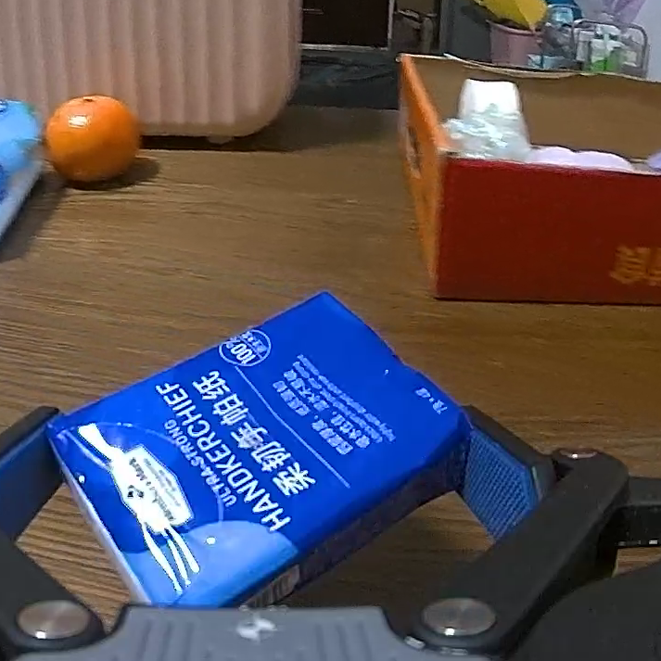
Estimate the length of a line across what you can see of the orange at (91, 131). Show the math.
Real size ~ 6.1 cm
Opposite edges: (88, 95), (97, 185)
Size in pixels = sqrt((97 - 88)**2 + (185 - 95)**2) = 90 px
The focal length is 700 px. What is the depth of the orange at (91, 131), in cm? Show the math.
Distance = focal length * real size / size in pixels = 700 * 6.1 / 90 = 47.4 cm
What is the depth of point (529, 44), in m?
2.35
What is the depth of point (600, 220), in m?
0.29
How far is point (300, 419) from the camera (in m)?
0.13
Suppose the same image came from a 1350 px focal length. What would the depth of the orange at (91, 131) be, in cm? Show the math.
Distance = focal length * real size / size in pixels = 1350 * 6.1 / 90 = 91.5 cm
